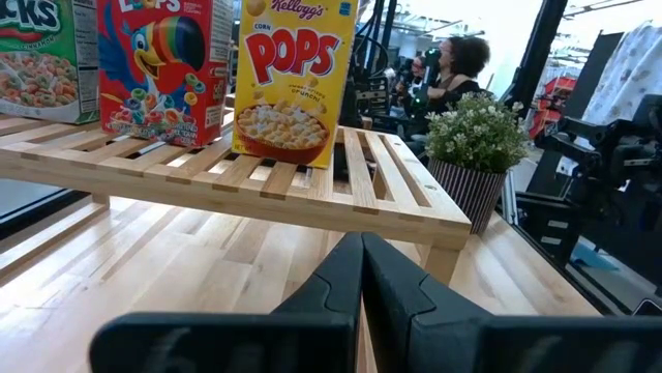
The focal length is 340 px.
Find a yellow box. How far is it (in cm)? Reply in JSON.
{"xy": [295, 31], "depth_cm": 21.1}
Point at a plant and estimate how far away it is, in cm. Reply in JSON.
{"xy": [477, 138], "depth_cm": 55.2}
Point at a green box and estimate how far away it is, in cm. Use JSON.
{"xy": [49, 55], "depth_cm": 21.6}
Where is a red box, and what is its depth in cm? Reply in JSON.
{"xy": [163, 36], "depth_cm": 20.9}
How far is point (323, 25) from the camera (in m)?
0.208
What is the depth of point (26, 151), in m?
0.187
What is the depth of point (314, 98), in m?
0.226
